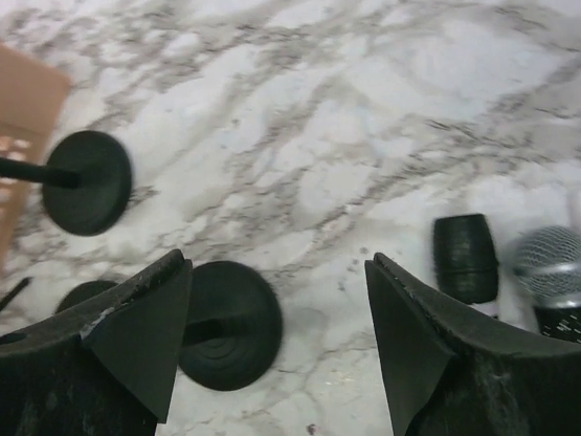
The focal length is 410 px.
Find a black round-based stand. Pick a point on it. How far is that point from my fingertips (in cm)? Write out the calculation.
Where the fingertips would meet: pixel (277, 264), depth: about 14.9 cm
Black round-based stand: pixel (232, 335), depth: about 35.0 cm
Forward = object depth - fingertip depth = 35.0 - 14.9 = 20.1 cm
Right of the fingertips: about -4.6 cm
Down from the fingertips: about 8.7 cm
Straight-line distance = sqrt(forward^2 + right^2 + down^2) = sqrt(20.1^2 + (-4.6)^2 + 8.7^2) = 22.4 cm
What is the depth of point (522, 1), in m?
0.318
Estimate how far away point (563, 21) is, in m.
0.308
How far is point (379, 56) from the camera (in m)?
0.349
